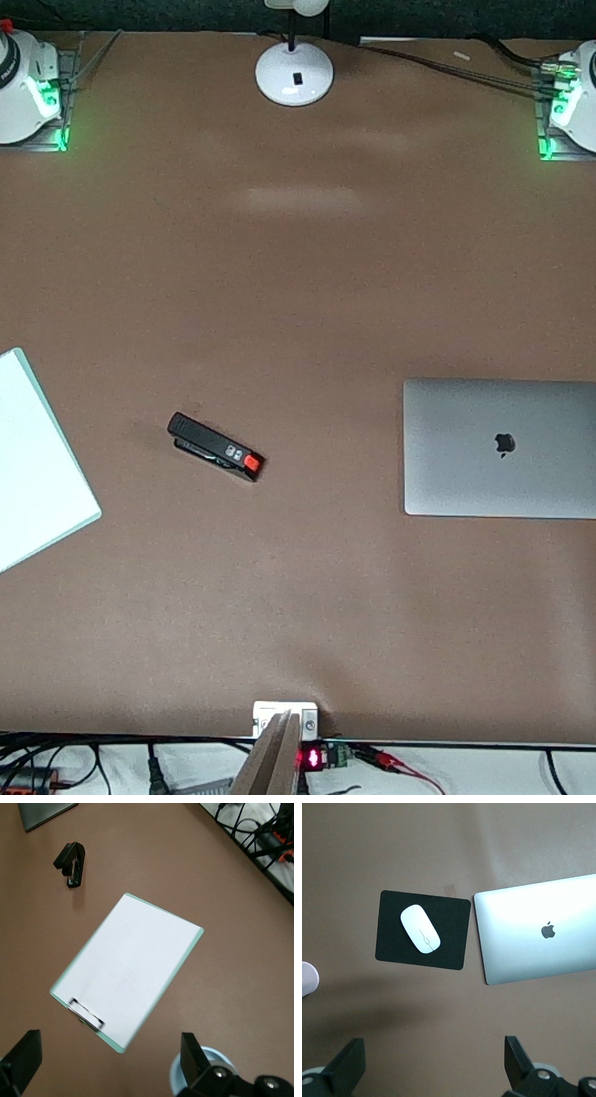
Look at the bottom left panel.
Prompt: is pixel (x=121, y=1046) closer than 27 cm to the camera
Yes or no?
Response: no

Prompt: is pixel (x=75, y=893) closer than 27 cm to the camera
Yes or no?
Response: no

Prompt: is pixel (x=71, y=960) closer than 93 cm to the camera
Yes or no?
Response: yes

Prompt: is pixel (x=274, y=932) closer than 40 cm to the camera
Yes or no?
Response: no

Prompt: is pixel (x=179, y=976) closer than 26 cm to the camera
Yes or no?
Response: no

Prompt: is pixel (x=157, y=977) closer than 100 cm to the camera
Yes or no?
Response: yes

